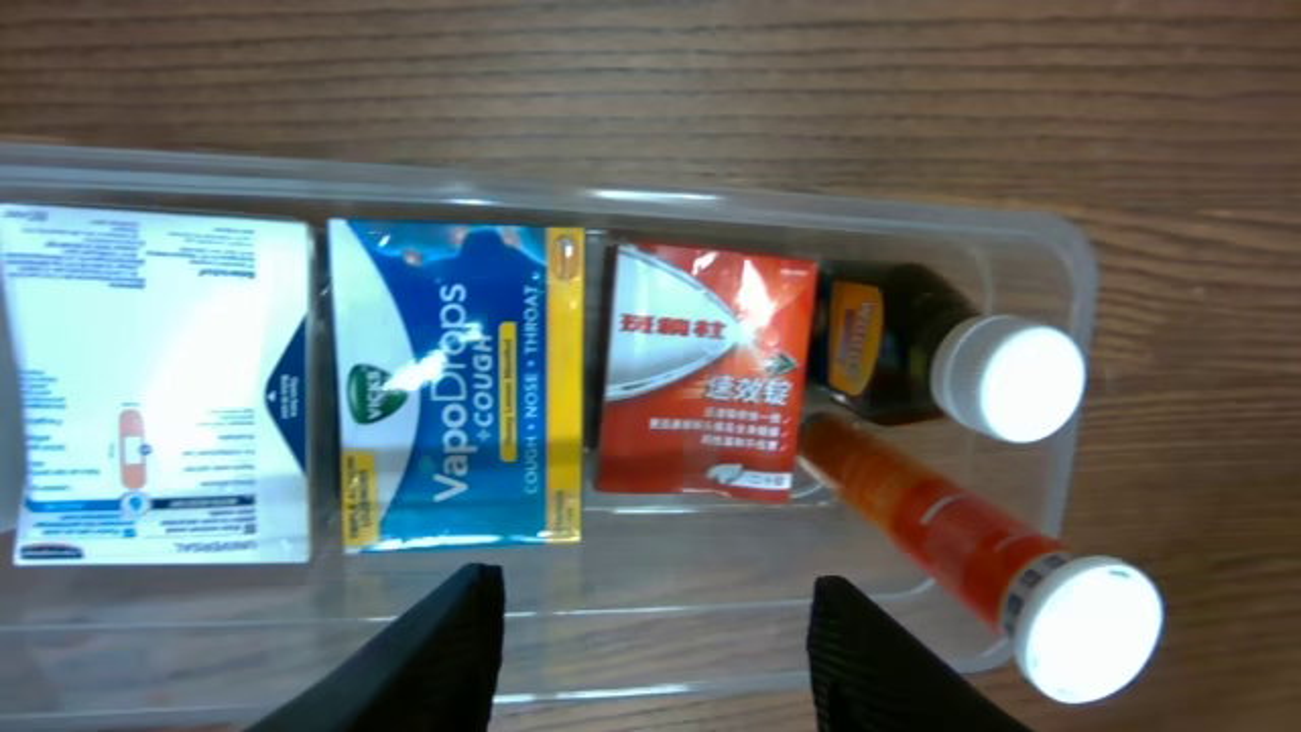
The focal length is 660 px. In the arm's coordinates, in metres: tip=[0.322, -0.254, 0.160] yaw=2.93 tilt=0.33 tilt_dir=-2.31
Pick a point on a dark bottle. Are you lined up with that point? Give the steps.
Dark bottle: pixel (919, 358)
Spot straight below the gripper: (582, 398)
Error right in the picture ≈ 0.088 m
Error up in the picture ≈ 0.022 m
Picture right, in the arm's axes = (cos(yaw), sin(yaw)) = (cos(2.93), sin(2.93)) = (-0.978, 0.210)
Picture up, in the arm's axes = (-sin(yaw), cos(yaw)) = (-0.210, -0.978)
Move = error right × picture right + error up × picture up = 0.088 × (-0.978, 0.210) + 0.022 × (-0.210, -0.978) = (-0.091, -0.003) m
New position = tip + move = (0.322, -0.254) + (-0.091, -0.003) = (0.231, -0.257) m
Length of the move = √((-0.091)² + (-0.003)²) = 0.091 m
Lined up (within 0.02 m)? 0.091 ≥ 0.02, so no
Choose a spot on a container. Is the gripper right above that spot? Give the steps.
Container: pixel (661, 608)
Spot straight below the gripper: (582, 398)
Error right in the picture ≈ 0.036 m
Error up in the picture ≈ -0.100 m
Picture right, in the arm's axes = (cos(yaw), sin(yaw)) = (cos(2.93), sin(2.93)) = (-0.978, 0.210)
Picture up, in the arm's axes = (-sin(yaw), cos(yaw)) = (-0.210, -0.978)
Move = error right × picture right + error up × picture up = 0.036 × (-0.978, 0.210) + (-0.100) × (-0.210, -0.978) = (-0.014, 0.105) m
New position = tip + move = (0.322, -0.254) + (-0.014, 0.105) = (0.308, -0.149) m
Length of the move = √((-0.014)² + 0.105²) = 0.106 m
Lined up (within 0.02 m)? 0.106 ≥ 0.02, so no
